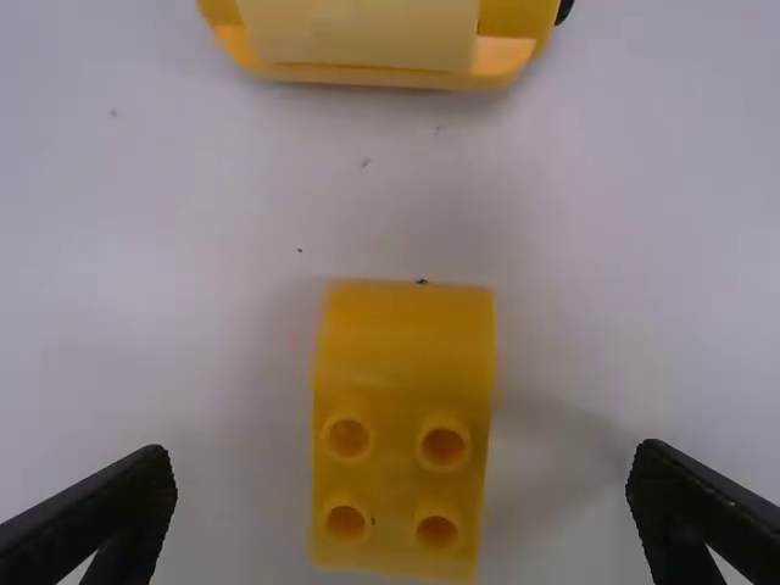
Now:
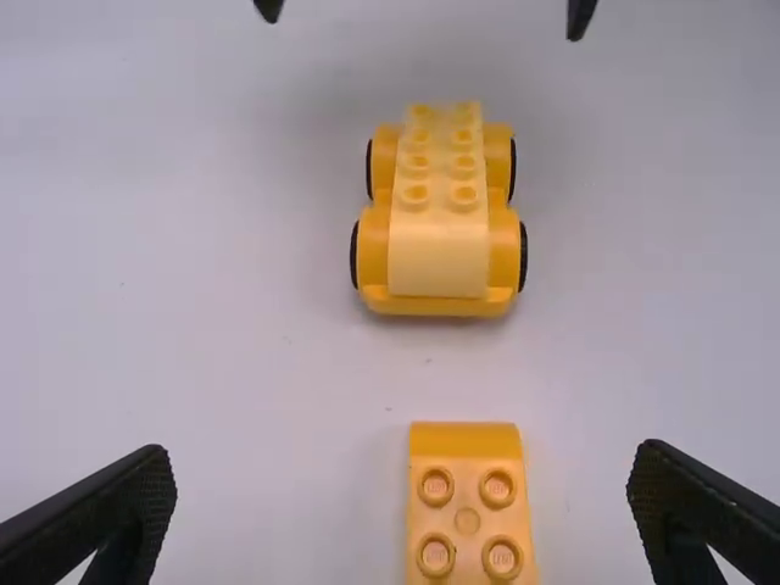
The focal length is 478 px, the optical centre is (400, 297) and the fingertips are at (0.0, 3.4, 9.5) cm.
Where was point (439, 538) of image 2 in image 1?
[353, 508]
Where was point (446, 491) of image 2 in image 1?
[367, 441]
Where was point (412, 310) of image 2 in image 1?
[325, 80]
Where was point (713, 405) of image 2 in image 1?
out of view
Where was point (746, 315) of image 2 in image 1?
out of view
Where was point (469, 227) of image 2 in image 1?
out of view
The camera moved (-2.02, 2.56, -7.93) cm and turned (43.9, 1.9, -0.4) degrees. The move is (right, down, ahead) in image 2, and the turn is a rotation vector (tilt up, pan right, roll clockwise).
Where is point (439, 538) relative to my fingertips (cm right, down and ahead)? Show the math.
Same point in image 1: (353, 508)
Lens distortion: small
Corrected for the turn = (353, 508) rotated by (-43.9, -1.9, 0.4) degrees = (251, 1470)
Shift in y = 1470 - 538 = 932 px
Pixels from centre = 1470 - 297 = 1173 px
Depth = (focal length · move down - pixels from centre · move ahead) / shift = (478 · 2.56 - 1173 · (-7.93)) / 932 = (1223.68 - (-9301.89)) / 932 = 10525.57 / 932 = 11.3 cm
Right of the camera = (x - centre x) · depth / focal length = (439 - 400) · 11.3 / 478 = 0.9 cm
Down from the camera = (y - centre y) · depth / focal length = (538 - 297) · 11.3 / 478 = 5.7 cm
Offset = (right, down, depth) - fingertips = (0.9, 5.7, 11.3) - (0.0, 3.4, 9.5) = (0.9, 2.3, 1.8) cm
Would closing now pinch that exact spot? no
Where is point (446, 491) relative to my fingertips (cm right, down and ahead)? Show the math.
Same point in image 1: (367, 441)
Lens distortion: small
Corrected for the turn = (367, 441) rotated by (-43.9, -1.9, 0.4) degrees = (306, 1150)
Shift in y = 1150 - 491 = 659 px
Pixels from centre = 1150 - 297 = 853 px
Depth = (focal length · move down - pixels from centre · move ahead) / shift = (478 · 2.56 - 853 · (-7.93)) / 659 = (1223.68 - (-6764.29)) / 659 = 7987.97 / 659 = 12.1 cm
Right of the camera = (x - centre x) · depth / focal length = (446 - 400) · 12.1 / 478 = 1.2 cm
Down from the camera = (y - centre y) · depth / focal length = (491 - 297) · 12.1 / 478 = 4.9 cm
Offset = (right, down, depth) - fingertips = (1.2, 4.9, 12.1) - (0.0, 3.4, 9.5) = (1.2, 1.5, 2.6) cm
Would closing now pinch that exact spot? no
